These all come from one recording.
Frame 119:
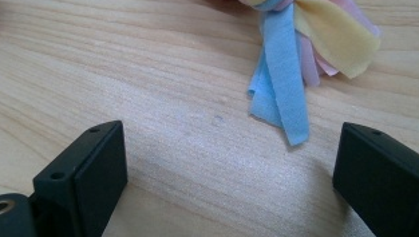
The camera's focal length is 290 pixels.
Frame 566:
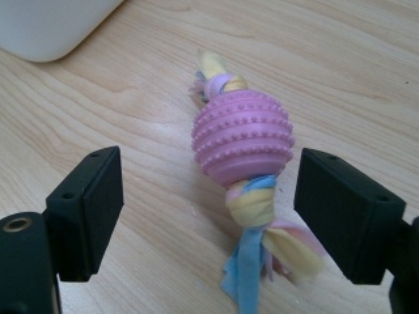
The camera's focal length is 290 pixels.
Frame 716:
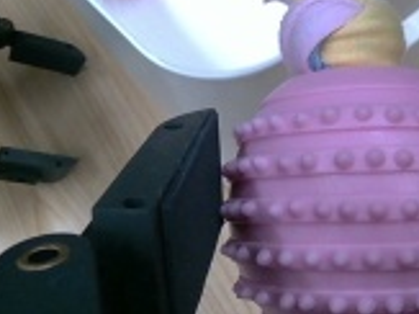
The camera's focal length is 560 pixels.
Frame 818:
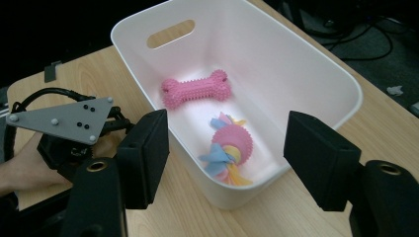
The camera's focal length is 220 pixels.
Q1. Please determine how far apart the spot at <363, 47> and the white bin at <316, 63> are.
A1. ~146.8cm

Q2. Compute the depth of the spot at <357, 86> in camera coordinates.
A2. The camera is 20.6cm from the spot at <357, 86>.

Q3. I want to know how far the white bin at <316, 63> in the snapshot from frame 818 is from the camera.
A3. 23.7cm.

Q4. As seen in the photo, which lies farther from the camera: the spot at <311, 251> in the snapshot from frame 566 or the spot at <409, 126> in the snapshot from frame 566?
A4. The spot at <409, 126> in the snapshot from frame 566 is more distant.

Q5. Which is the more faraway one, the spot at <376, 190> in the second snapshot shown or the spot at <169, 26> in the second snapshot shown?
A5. It would be the spot at <169, 26> in the second snapshot shown.

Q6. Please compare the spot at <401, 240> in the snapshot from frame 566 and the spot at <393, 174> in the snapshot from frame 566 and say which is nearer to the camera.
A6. The spot at <401, 240> in the snapshot from frame 566 is the nearer one.

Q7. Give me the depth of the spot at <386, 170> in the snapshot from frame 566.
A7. I'd say 19.3cm.

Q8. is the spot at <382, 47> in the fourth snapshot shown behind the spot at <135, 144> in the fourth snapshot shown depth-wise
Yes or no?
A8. Yes

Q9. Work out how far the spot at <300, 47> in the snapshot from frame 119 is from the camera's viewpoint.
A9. Looks like 10.9cm.

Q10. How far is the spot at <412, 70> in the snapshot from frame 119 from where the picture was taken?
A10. 12.6cm or so.

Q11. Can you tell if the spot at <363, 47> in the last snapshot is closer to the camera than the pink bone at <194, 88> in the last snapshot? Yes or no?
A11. No

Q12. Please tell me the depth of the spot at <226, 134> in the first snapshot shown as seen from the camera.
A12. The camera is 10.9cm from the spot at <226, 134> in the first snapshot shown.

